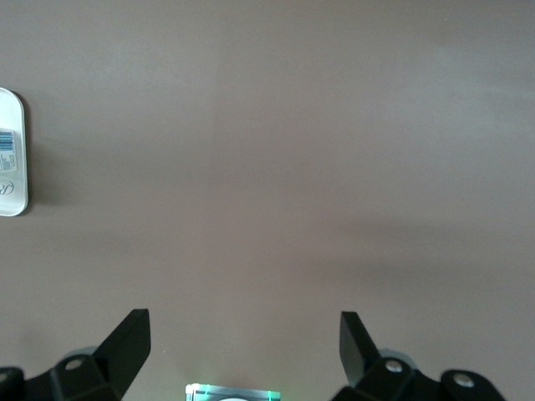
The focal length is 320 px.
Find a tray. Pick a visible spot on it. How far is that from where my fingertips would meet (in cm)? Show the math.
Where the fingertips would meet: pixel (248, 319), depth ≈ 16.4 cm
Tray: pixel (15, 197), depth ≈ 56.4 cm
Forward = object depth - fingertip depth = 56.4 - 16.4 = 40.0 cm
Right of the fingertips ≈ -43.7 cm
Down from the fingertips ≈ -6.7 cm
Straight-line distance = sqrt(forward^2 + right^2 + down^2) = sqrt(40.0^2 + (-43.7)^2 + (-6.7)^2) = 59.6 cm
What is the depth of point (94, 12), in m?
0.512
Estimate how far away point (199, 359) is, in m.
0.647
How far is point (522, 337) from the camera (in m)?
0.633
